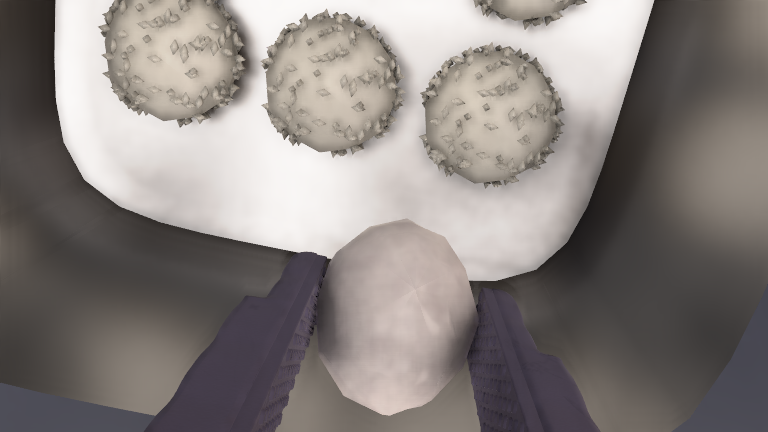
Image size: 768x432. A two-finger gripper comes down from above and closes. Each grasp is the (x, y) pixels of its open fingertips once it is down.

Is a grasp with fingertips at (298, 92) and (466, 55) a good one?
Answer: No

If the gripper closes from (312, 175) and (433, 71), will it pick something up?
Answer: No

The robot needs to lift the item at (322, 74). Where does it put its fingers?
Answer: [[279, 9], [385, 155]]

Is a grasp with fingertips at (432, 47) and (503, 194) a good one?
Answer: Yes

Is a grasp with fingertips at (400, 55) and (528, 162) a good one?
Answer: No

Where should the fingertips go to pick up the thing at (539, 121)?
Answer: [[413, 156], [552, 56]]

